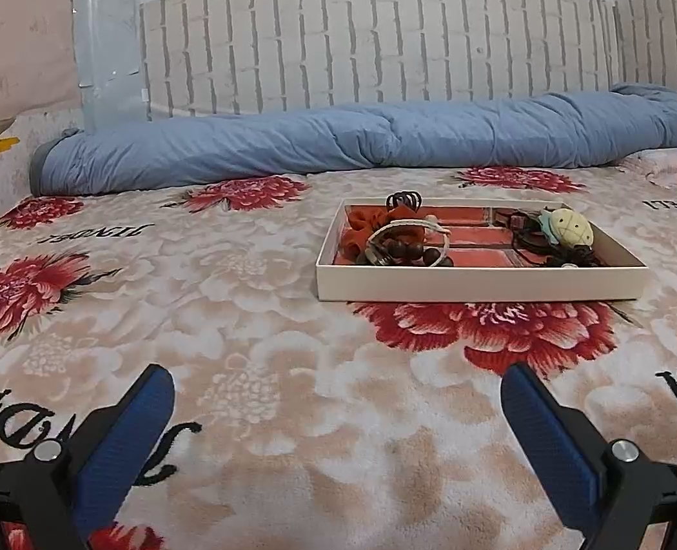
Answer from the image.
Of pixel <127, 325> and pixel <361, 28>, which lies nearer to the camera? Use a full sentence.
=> Looking at pixel <127, 325> and pixel <361, 28>, the camera sits closer to pixel <127, 325>.
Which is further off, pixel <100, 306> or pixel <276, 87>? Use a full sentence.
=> Measured from the camera, the farther of pixel <100, 306> and pixel <276, 87> is pixel <276, 87>.
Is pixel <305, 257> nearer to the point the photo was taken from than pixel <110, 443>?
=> No
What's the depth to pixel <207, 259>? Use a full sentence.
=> From the viewpoint of this photo, pixel <207, 259> is 0.454 m away.
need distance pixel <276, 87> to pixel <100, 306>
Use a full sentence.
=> The distance from pixel <276, 87> to pixel <100, 306> is 1.085 m.
